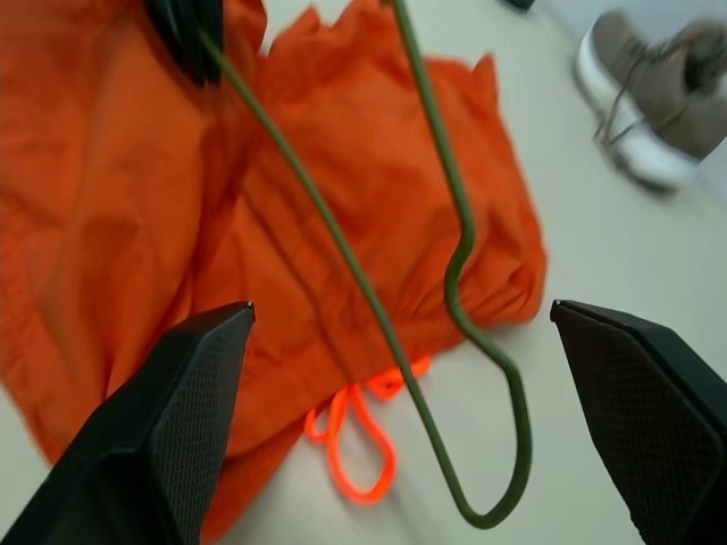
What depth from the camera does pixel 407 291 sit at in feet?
0.790

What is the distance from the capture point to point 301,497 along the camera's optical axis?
0.175 metres

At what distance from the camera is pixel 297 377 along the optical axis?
19.7cm

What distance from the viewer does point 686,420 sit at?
0.061 meters

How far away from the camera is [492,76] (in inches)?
16.66

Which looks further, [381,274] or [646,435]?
[381,274]

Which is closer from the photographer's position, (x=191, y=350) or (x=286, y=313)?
(x=191, y=350)

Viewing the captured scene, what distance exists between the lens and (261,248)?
0.706 ft

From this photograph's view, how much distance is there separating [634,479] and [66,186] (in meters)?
0.221

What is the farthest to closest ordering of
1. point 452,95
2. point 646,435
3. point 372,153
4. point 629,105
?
1. point 629,105
2. point 452,95
3. point 372,153
4. point 646,435

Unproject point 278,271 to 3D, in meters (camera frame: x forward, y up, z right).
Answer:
(0.213, 0.000, -0.039)

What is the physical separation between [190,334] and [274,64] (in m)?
0.247

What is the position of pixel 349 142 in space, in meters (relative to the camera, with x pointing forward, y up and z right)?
(0.260, 0.075, -0.007)

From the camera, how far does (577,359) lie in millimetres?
93

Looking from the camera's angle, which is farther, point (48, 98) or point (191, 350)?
point (48, 98)

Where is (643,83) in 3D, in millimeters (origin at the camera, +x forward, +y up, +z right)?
(477, 201, 299)

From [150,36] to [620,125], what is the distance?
1.543 ft

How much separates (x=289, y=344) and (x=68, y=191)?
11.6cm

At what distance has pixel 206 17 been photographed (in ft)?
0.674

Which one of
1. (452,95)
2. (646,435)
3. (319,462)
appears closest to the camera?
(646,435)

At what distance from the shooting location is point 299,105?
0.276 meters

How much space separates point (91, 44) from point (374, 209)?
0.542ft
